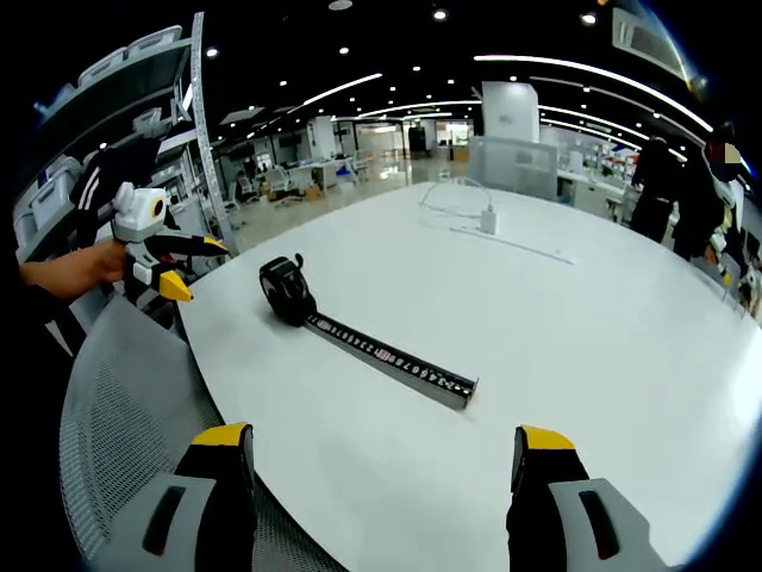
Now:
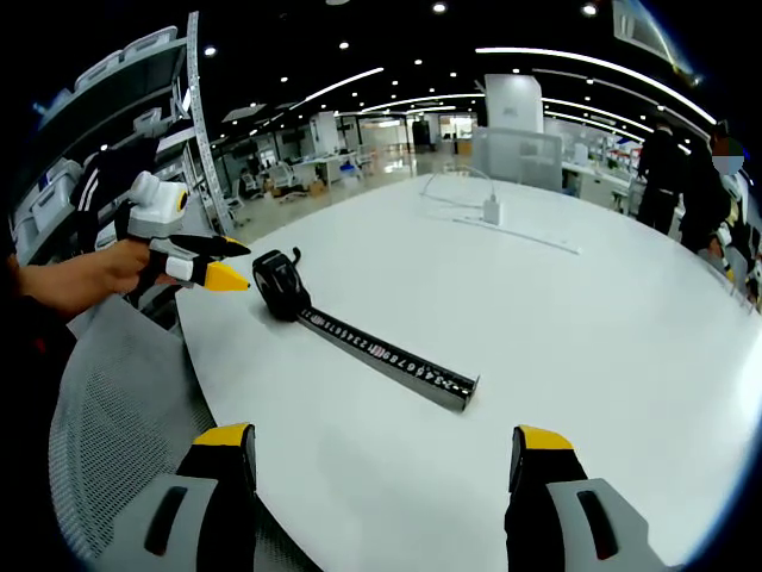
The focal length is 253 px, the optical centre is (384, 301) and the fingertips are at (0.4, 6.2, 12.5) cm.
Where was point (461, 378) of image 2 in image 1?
[462, 380]
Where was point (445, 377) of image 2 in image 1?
[448, 378]
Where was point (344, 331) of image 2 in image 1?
[351, 336]
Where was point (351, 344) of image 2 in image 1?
[358, 348]
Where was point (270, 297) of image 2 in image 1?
[277, 302]
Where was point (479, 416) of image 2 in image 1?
[479, 416]
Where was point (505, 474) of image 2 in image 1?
[507, 474]
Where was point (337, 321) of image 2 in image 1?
[343, 326]
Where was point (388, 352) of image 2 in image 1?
[394, 355]
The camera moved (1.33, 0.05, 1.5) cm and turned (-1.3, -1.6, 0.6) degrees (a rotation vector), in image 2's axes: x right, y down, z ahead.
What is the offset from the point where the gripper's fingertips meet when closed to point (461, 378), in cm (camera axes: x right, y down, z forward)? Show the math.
Same point in image 1: (462, 380)
Lens distortion: small
With the camera's turn undone = (462, 380) rotated by (1.3, 1.6, -0.6) degrees = (470, 374)
Shift in x = 470 - 461 = 9 px, too small to triangulate
Depth ≈ 20.8 cm
Right of the camera ≈ 6.7 cm
Down from the camera ≈ 6.8 cm
Offset = (right, down, depth) - fingertips = (6.7, 6.8, 20.8) - (0.4, 6.2, 12.5) = (6.3, 0.6, 8.3) cm
If I closed now, would that point be between the fingertips? no
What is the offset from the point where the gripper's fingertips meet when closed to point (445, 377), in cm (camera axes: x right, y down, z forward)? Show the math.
Same point in image 1: (448, 378)
Lens distortion: small
With the camera's turn undone = (448, 378) rotated by (1.3, 1.6, -0.6) degrees = (456, 372)
Shift in x = 456 - 445 = 11 px
Pixels from centre = 456 - 384 = 72 px
Depth = (focal length × move right - pixels from centre × move ahead) / shift = (253 × 1.33 - 72 × 1.5) / 11 = (336.49 - 108) / 11 = 228.49 / 11 = 20.8 cm
Right of the camera ≈ 5.3 cm
Down from the camera ≈ 6.5 cm
Offset = (right, down, depth) - fingertips = (5.3, 6.5, 20.8) - (0.4, 6.2, 12.5) = (4.9, 0.3, 8.3) cm
If I closed now, would that point be between the fingertips? no
